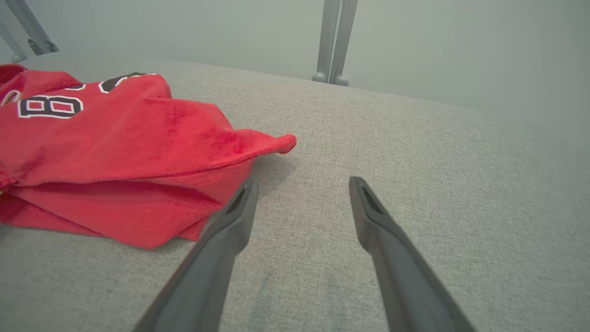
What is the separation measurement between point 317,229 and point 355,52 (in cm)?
55.5

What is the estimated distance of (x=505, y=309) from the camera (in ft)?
0.567

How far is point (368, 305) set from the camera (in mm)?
170

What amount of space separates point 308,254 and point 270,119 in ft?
0.584

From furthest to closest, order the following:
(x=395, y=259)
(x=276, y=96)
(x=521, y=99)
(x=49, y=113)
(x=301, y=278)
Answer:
1. (x=521, y=99)
2. (x=276, y=96)
3. (x=49, y=113)
4. (x=301, y=278)
5. (x=395, y=259)

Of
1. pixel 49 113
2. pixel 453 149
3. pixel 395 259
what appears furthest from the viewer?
pixel 453 149

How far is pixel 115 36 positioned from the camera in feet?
2.330

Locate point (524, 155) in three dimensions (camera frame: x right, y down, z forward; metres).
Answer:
(0.309, -0.012, 0.294)

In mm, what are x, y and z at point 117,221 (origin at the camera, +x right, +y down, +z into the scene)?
(-133, 42, 168)

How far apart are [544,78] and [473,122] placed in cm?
41.1

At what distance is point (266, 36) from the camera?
0.618m

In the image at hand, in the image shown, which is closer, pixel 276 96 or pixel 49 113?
pixel 49 113

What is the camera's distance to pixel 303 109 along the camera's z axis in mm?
322

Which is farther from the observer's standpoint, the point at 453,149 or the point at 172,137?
the point at 453,149

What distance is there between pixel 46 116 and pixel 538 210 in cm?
50.7

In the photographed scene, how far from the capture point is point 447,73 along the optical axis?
0.581 metres

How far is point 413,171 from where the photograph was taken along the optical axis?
0.256 m

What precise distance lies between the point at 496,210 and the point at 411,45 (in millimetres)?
479

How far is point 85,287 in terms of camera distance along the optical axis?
0.168 m

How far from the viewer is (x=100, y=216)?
169 millimetres

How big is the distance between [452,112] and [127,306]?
466mm

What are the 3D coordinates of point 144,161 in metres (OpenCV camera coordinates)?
(-0.103, -0.002, 0.154)

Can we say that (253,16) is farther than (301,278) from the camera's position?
Yes
